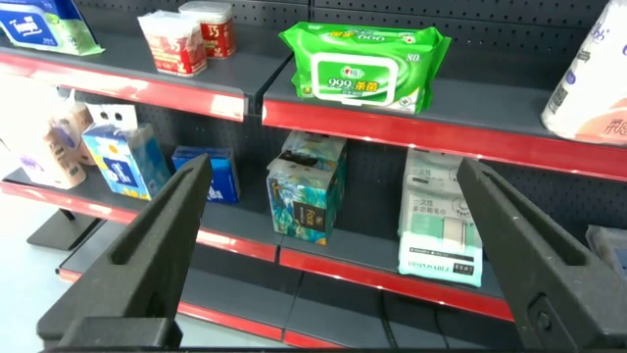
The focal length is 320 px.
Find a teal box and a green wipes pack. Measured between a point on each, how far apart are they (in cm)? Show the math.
Teal box: at (124, 150), depth ≈ 73.3 cm
Green wipes pack: at (364, 65), depth ≈ 41.6 cm
Difference across the image ≈ 50.6 cm
Depth difference = 73.3 - 41.6 = 31.7 cm
Straight-line distance = sqrt(difference across the image^2 + depth difference^2) = sqrt(50.6^2 + 31.7^2) = 59.7 cm
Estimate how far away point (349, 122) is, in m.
0.47
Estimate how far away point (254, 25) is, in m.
0.72
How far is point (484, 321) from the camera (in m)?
1.01
